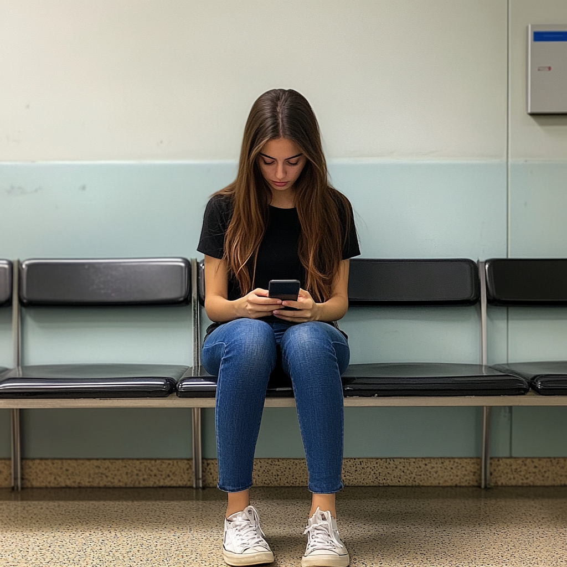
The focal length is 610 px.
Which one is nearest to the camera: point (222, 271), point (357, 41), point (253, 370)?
point (253, 370)

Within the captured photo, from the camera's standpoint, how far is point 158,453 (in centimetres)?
244

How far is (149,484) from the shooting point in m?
2.42

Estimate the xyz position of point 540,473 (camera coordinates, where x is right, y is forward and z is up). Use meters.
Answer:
(1.02, 2.41, -0.75)

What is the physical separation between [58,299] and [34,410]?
51cm

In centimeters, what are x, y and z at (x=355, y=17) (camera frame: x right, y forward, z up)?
(28, 238, 104)

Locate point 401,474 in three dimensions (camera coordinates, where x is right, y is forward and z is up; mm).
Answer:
(468, 2418, -760)

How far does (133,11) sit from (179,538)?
1.93 metres

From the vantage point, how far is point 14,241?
2432 millimetres

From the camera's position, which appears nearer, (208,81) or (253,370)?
(253,370)

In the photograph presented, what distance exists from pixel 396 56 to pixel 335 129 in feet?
1.22

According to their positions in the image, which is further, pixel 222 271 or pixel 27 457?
pixel 27 457

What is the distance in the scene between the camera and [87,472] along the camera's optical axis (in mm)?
2420

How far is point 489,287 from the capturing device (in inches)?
90.2

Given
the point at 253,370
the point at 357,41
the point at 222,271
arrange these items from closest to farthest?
the point at 253,370 → the point at 222,271 → the point at 357,41

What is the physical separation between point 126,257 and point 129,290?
159 mm

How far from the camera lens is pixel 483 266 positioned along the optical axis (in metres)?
2.34

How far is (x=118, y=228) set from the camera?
7.98 ft

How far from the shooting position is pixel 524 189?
2.40 m

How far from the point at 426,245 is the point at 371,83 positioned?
676 mm

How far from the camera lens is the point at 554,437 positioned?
243 centimetres

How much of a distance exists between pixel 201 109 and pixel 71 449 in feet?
4.76
